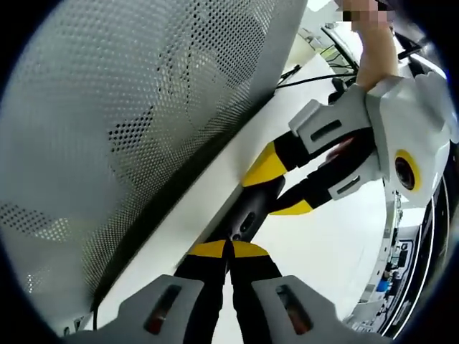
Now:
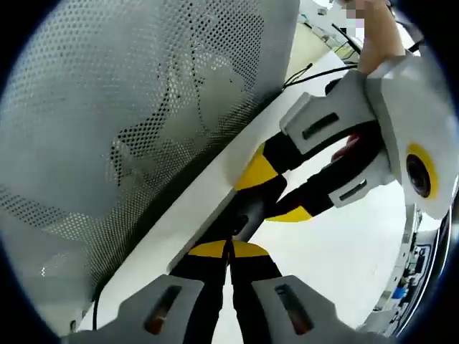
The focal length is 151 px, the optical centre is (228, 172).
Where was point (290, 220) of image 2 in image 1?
[293, 213]
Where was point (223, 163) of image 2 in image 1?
[227, 160]
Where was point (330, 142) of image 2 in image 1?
[333, 144]
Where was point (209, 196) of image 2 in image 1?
[214, 192]
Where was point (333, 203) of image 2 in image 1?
[331, 197]
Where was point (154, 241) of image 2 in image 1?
[160, 241]
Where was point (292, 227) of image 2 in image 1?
[287, 220]
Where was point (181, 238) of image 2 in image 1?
[187, 236]
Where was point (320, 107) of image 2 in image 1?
[328, 115]
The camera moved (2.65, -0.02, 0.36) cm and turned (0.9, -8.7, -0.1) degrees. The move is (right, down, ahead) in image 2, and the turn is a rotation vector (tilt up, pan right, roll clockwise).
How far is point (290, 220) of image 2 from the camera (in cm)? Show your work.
In image 1: (293, 213)
Lens distortion: too large to triangulate
Depth: about 11.9 cm
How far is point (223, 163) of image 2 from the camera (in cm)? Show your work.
In image 1: (227, 160)
Lens distortion: small
With the camera's turn undone = (227, 160) rotated by (-0.9, 8.7, 0.1) degrees = (250, 162)
Parallax in x = 250 - 223 = 27 px
Pixels from centre = 250 - 228 = 22 px
Depth = (focal length * move right - pixels from centre * move ahead) / parallax = (151 * 2.65 - 22 * 0.36) / 27 = (400.15 - 7.92) / 27 = 392.23 / 27 = 14.5 cm
